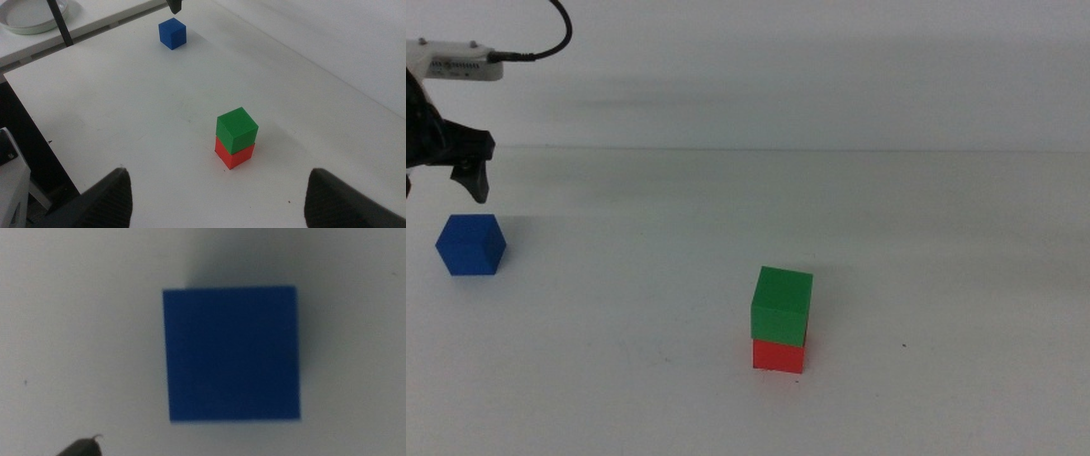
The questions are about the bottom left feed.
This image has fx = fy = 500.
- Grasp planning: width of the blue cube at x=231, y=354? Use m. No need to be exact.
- approximately 0.05 m
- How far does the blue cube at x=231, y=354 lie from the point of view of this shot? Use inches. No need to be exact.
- approximately 7 in
